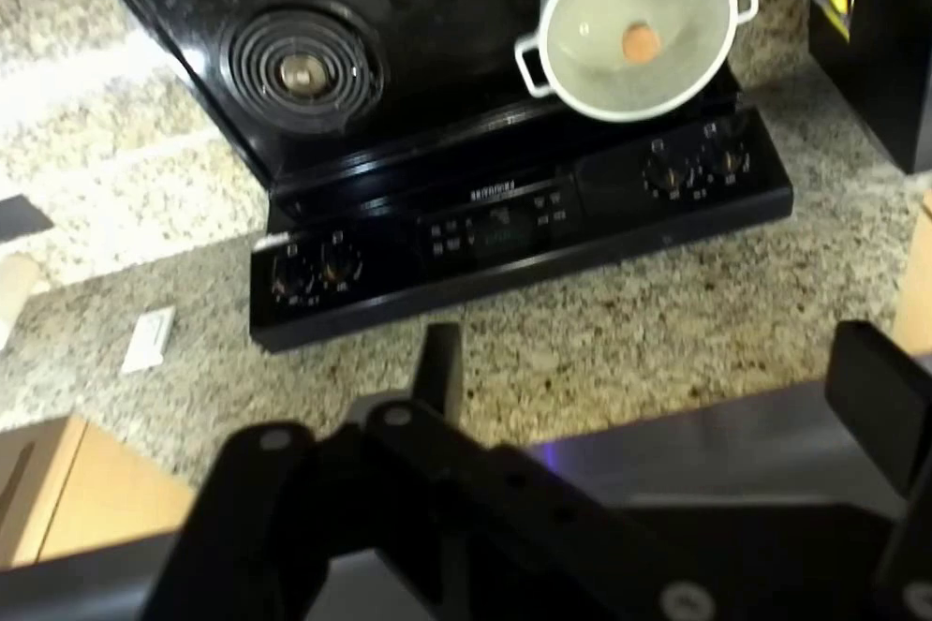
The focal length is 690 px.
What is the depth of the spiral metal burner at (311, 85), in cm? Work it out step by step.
True span ≈ 19.2 cm
Edges: (259, 13), (343, 129)
Span in pixels = sqrt((343 - 259)^2 + (129 - 13)^2) = 143 px
Depth = focal length * true span / span in pixels = 690 * 19.2 / 143 = 92.6 cm
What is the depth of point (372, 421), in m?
0.113
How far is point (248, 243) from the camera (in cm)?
123.0
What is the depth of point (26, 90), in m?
1.004
